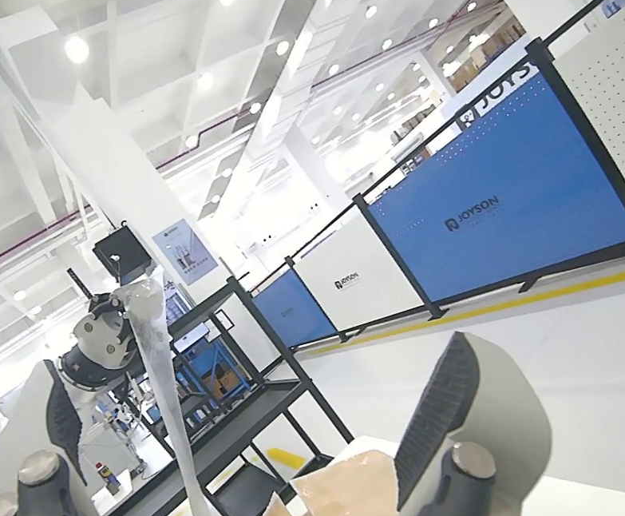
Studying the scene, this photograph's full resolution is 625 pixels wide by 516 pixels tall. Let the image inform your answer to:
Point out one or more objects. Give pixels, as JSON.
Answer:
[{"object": "tape", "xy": [172, 410]}]

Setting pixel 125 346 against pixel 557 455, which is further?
pixel 557 455

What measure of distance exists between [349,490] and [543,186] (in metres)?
2.277

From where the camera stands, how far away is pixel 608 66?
6.035ft

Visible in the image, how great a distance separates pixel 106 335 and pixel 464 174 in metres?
2.405

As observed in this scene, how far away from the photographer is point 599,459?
1.169 meters

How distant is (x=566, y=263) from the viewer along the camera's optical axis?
2351 millimetres

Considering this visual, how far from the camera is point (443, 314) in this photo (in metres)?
3.073

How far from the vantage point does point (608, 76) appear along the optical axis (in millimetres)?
1855

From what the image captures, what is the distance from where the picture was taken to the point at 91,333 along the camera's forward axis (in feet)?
1.414

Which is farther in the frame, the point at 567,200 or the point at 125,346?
the point at 567,200

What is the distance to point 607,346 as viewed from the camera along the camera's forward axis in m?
1.638

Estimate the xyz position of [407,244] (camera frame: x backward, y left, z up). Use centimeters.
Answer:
(-296.7, -66.2, 6.0)

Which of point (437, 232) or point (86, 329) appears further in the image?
point (437, 232)

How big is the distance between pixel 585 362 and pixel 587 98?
3.893 feet

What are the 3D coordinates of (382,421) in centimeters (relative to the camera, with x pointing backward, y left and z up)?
(-207.5, -37.2, -90.9)

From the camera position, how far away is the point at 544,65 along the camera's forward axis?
2003 mm

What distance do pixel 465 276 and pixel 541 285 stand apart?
452 millimetres
